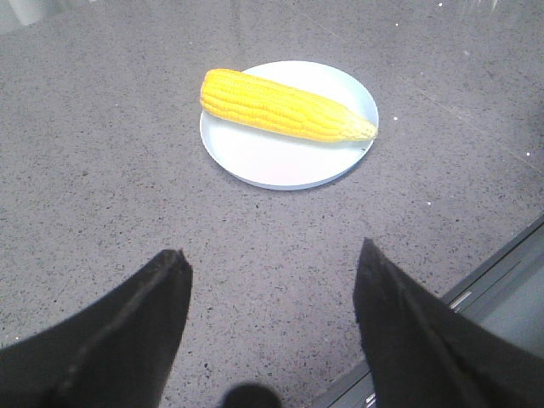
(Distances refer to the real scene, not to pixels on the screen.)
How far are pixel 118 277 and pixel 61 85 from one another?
0.29 metres

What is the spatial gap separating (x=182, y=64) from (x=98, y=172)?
0.607ft

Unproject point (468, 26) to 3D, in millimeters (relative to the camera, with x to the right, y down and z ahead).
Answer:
(249, -201, 534)

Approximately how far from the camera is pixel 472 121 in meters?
0.43

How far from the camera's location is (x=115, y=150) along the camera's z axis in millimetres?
444

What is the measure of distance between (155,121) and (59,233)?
0.514 feet

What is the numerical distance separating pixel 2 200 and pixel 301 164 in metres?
0.30

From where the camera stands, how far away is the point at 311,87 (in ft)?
1.56

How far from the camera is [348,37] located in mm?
541

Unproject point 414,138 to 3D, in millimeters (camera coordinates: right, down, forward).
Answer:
(144, -47, 424)

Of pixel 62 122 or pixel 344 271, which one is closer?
pixel 344 271

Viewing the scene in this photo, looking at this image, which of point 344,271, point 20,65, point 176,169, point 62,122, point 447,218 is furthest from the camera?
point 20,65

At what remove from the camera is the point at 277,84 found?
411 millimetres

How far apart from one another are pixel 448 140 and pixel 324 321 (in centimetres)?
22.6

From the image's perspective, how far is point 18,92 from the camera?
0.52 meters

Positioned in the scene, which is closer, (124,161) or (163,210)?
(163,210)

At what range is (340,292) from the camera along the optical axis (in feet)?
1.08

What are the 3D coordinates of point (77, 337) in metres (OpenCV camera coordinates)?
(-0.034, 0.026, 0.072)

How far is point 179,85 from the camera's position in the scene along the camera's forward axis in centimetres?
50.5

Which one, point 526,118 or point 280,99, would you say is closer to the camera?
point 280,99

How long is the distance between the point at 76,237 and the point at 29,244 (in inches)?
1.68

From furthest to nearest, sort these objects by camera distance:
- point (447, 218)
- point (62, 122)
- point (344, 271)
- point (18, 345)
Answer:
point (62, 122) → point (447, 218) → point (344, 271) → point (18, 345)

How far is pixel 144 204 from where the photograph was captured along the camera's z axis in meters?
0.40
